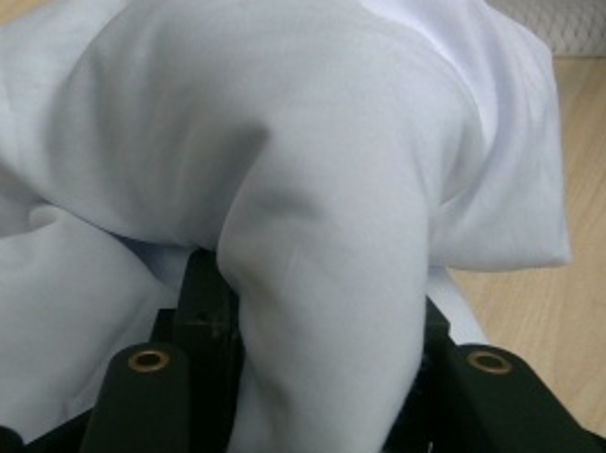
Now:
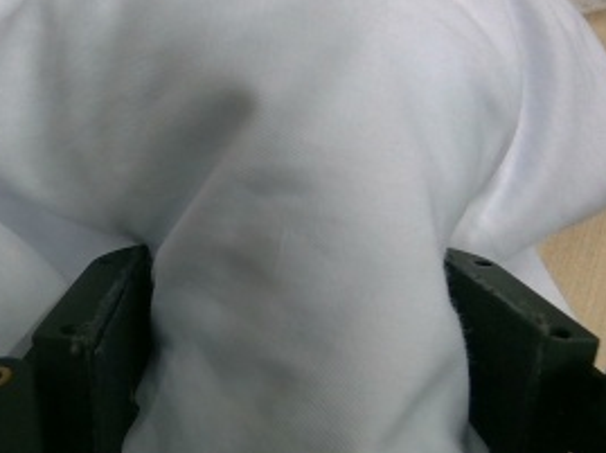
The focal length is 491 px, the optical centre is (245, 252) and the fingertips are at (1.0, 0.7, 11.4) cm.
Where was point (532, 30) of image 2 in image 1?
[502, 89]
